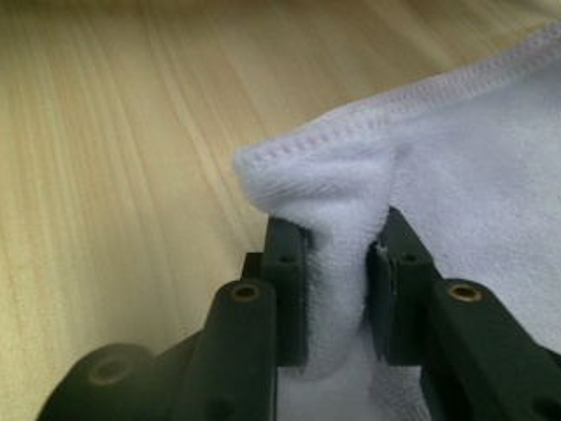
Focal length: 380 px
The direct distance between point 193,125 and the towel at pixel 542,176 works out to 123 millimetres.
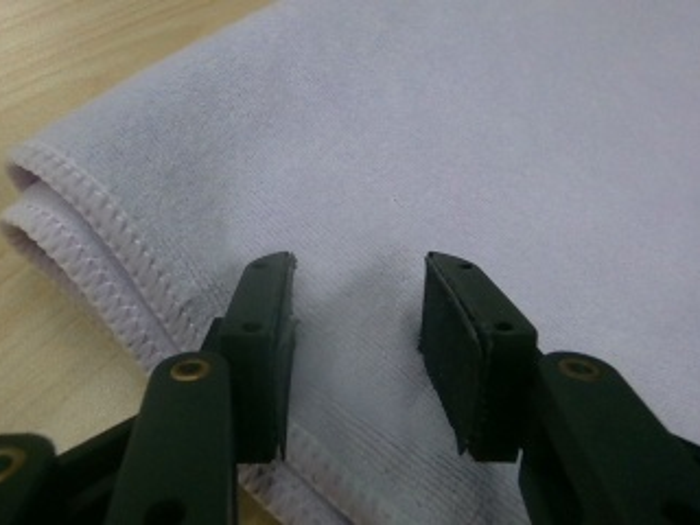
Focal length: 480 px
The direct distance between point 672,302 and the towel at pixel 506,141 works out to 76 millimetres.
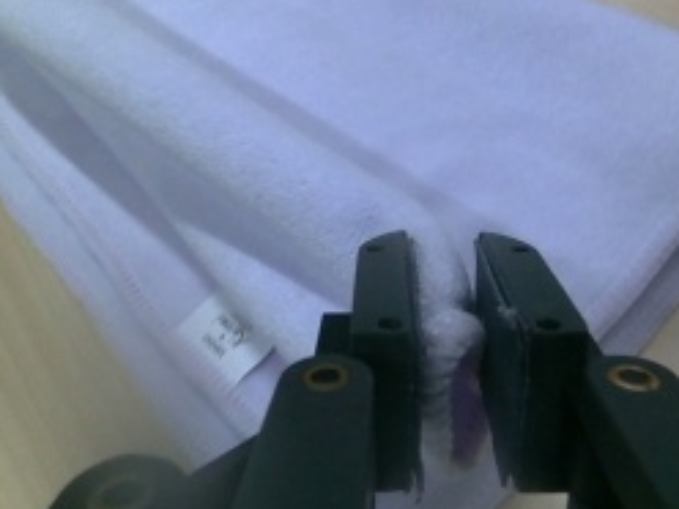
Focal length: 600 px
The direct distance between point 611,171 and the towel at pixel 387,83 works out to 87 millimetres.
